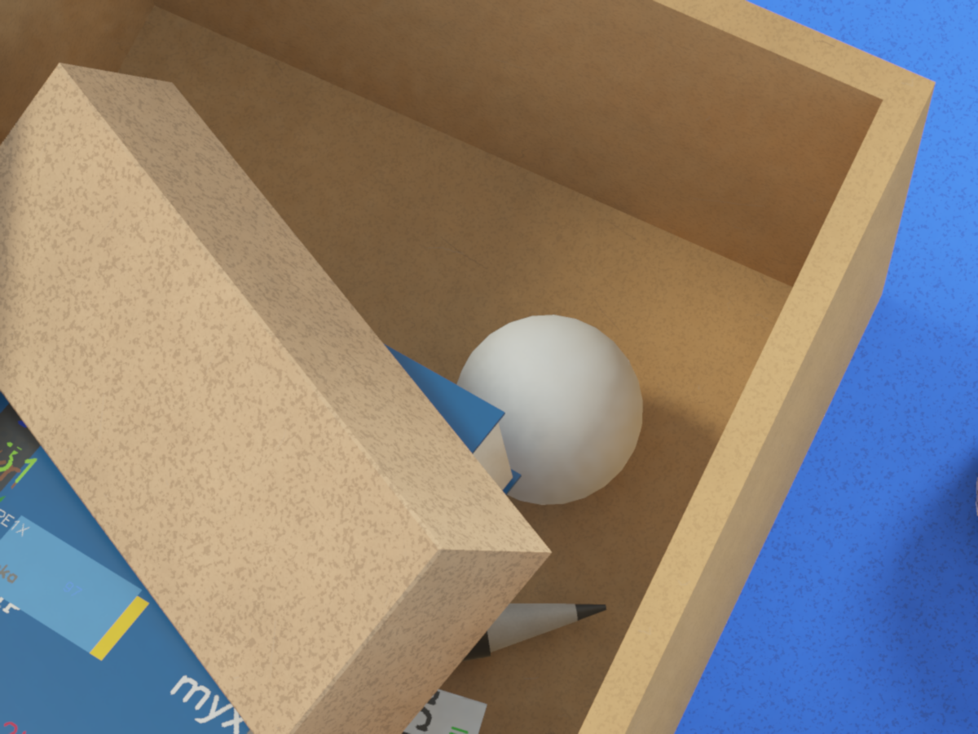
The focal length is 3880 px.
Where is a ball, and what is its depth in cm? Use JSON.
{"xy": [558, 404], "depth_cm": 113.4}
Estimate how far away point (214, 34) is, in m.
1.24
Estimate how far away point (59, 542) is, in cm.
105.6
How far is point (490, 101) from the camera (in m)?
1.18
